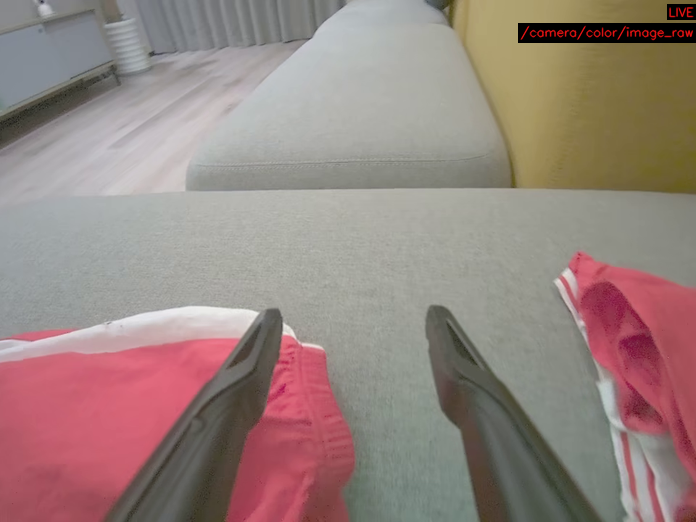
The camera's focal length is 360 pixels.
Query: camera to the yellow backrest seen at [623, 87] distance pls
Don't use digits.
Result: forty centimetres
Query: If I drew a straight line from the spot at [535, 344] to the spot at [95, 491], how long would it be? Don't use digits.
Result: twenty-four centimetres
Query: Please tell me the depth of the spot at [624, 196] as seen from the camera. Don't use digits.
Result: thirty-eight centimetres
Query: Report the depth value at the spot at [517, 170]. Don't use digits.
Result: fifty-seven centimetres
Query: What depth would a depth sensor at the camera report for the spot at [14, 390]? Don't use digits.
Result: eighteen centimetres
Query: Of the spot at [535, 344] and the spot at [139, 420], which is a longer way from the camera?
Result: the spot at [535, 344]
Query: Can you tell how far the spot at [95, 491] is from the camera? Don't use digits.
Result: thirteen centimetres
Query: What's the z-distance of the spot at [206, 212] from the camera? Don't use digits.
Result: forty-one centimetres
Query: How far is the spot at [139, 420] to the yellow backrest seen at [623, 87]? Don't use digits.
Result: fifty-four centimetres
